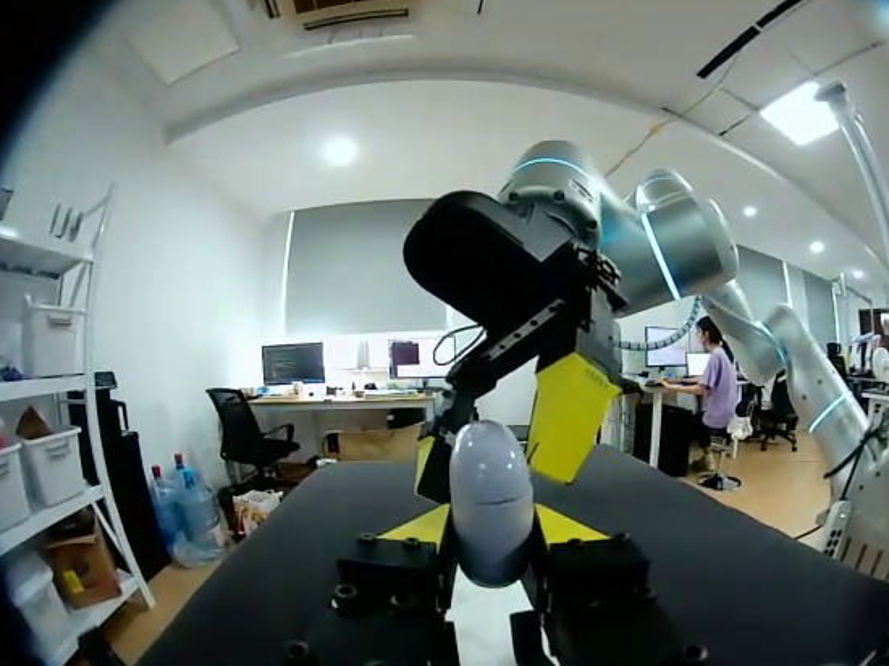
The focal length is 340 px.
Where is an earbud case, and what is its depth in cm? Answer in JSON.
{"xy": [488, 500], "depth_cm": 9.0}
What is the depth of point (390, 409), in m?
2.370
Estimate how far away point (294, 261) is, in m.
2.580
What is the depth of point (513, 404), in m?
2.763
